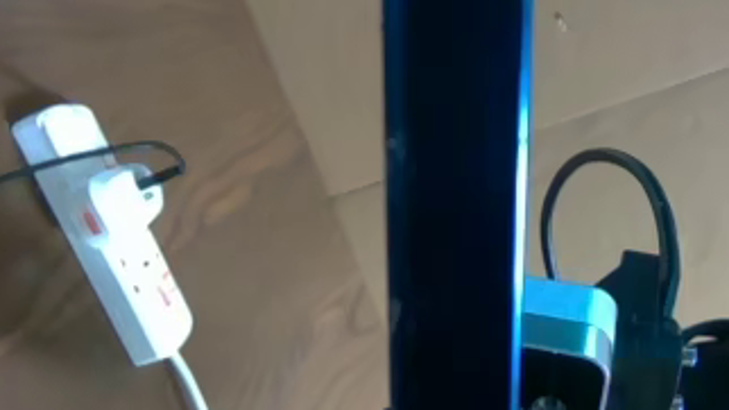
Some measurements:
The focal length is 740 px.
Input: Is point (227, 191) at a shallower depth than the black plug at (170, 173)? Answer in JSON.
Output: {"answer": false}
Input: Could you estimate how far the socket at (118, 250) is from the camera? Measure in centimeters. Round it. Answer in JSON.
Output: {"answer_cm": 58}
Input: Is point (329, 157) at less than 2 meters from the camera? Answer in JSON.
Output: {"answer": true}
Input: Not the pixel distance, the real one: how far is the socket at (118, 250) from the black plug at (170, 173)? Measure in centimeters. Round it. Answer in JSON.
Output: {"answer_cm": 7}
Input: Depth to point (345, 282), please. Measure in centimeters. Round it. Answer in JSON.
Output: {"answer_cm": 97}
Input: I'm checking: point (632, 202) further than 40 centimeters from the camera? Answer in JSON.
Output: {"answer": true}
